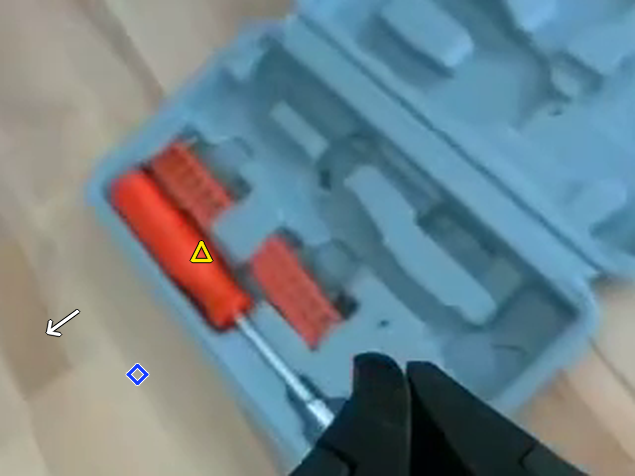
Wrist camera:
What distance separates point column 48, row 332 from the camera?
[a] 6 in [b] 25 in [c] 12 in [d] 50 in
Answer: [c]
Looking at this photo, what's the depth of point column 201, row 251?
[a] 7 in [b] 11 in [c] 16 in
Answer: [b]
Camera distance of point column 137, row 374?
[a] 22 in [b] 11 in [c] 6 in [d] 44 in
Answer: [b]
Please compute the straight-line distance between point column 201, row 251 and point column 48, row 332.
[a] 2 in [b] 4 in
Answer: [b]
